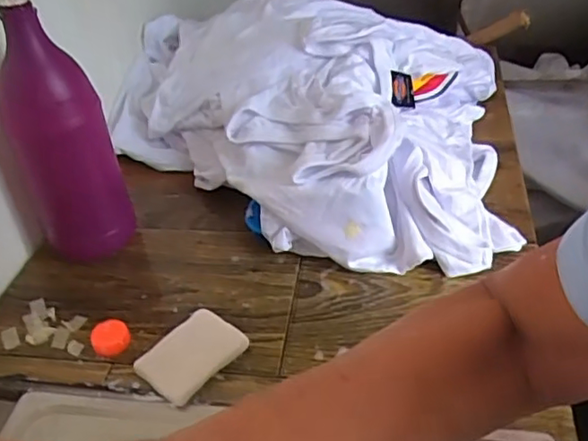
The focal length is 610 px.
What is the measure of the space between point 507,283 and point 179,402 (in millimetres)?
269

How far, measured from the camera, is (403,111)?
630 mm

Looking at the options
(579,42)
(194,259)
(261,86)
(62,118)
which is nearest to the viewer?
(62,118)

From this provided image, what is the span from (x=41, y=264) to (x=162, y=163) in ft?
0.632

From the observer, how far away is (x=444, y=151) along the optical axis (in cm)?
59.0

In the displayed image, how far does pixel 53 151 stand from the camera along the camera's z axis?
0.541m

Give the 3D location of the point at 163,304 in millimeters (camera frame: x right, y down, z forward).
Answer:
(-119, 76, 555)

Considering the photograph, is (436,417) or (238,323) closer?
(436,417)

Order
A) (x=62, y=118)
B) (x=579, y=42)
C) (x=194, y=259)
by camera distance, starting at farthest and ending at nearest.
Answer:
(x=579, y=42), (x=194, y=259), (x=62, y=118)

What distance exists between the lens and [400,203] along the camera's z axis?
56.3cm

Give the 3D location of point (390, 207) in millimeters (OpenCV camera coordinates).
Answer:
(89, -12, 566)

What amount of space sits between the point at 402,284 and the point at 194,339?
0.192 metres

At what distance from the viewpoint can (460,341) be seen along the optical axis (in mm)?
308

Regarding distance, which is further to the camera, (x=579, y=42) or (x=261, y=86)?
(x=579, y=42)

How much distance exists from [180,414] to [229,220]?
0.760ft

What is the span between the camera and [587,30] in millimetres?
1337

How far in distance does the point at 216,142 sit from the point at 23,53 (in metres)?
0.230

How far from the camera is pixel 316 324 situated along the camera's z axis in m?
0.524

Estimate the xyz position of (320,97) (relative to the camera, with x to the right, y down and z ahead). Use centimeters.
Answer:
(2.7, -12.4, 61.4)

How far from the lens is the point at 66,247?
602 millimetres

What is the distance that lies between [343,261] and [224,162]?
0.176 metres

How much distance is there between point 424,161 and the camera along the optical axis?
22.33 inches

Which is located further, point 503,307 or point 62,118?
point 62,118
